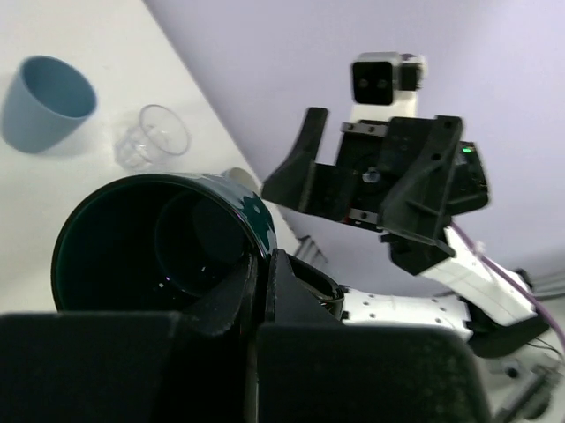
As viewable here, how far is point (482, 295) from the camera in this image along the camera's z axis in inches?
17.98

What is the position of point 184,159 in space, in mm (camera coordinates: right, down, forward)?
(-178, -101, 639)

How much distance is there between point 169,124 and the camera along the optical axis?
534mm

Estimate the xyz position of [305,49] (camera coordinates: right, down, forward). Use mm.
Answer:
(48, -335, 701)

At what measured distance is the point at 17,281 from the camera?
1.188ft

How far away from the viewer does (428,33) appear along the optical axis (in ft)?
2.04

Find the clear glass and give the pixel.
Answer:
[153,135]

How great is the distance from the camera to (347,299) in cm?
56.4

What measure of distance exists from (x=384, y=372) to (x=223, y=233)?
170 mm

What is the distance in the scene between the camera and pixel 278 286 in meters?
0.10

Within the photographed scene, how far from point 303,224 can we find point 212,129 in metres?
0.32

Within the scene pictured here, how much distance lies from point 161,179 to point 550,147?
752 mm

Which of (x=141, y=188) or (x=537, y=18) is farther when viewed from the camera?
(x=537, y=18)

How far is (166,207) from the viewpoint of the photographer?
0.19 m

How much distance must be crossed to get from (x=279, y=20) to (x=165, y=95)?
0.28 meters

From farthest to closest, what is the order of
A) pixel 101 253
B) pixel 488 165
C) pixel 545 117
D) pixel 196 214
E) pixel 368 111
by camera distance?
pixel 488 165, pixel 545 117, pixel 368 111, pixel 196 214, pixel 101 253

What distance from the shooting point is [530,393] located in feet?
2.25

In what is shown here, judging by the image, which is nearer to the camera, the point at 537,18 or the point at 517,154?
the point at 537,18
